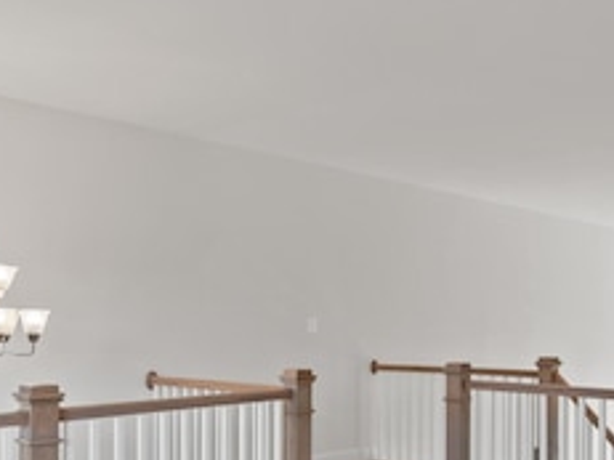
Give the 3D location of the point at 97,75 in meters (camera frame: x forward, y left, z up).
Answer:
(4.57, 1.10, 0.80)

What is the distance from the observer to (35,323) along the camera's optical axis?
4017 mm

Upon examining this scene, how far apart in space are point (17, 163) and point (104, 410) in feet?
6.88

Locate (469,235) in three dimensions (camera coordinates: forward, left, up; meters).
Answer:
(8.02, -1.66, -0.07)

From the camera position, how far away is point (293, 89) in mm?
4668

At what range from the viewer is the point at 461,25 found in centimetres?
362

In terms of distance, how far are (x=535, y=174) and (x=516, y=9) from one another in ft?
11.9

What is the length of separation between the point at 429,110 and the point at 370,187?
2167 mm

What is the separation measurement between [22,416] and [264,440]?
4.33ft

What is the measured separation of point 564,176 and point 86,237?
158 inches

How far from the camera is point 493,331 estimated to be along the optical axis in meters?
8.15

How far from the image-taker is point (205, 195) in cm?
597

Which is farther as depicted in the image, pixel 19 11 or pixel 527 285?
pixel 527 285

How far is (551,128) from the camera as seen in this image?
5.35m

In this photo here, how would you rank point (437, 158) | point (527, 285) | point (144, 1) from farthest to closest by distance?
1. point (527, 285)
2. point (437, 158)
3. point (144, 1)

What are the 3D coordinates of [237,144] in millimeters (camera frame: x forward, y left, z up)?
(6086, 477, 595)

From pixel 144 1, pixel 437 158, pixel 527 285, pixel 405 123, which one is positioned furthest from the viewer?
pixel 527 285

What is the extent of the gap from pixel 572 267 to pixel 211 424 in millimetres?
6355

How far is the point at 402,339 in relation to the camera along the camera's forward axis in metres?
7.17

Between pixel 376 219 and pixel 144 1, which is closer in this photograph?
pixel 144 1

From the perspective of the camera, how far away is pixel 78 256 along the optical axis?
17.2 feet

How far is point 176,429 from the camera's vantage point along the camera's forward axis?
4311 millimetres
